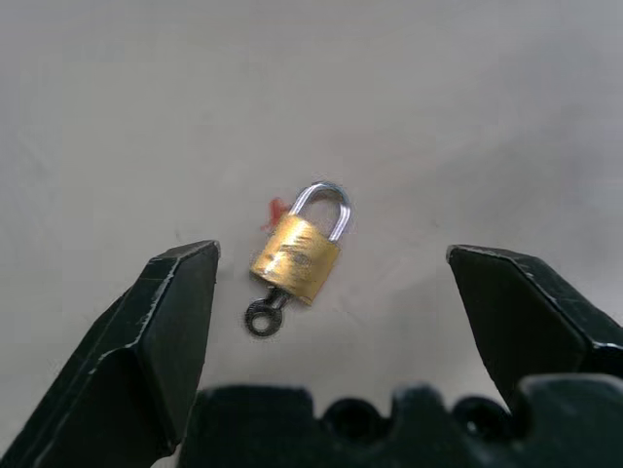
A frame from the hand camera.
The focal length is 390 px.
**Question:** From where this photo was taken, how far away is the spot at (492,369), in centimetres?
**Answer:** 8.3 centimetres

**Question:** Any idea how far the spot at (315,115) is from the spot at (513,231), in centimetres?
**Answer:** 7.5 centimetres

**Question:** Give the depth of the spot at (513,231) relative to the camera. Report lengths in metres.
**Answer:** 0.123 metres

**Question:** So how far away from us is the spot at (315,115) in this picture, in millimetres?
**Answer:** 127 millimetres

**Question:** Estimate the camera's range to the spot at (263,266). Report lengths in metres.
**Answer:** 0.110 metres

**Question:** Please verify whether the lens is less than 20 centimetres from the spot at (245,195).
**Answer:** Yes

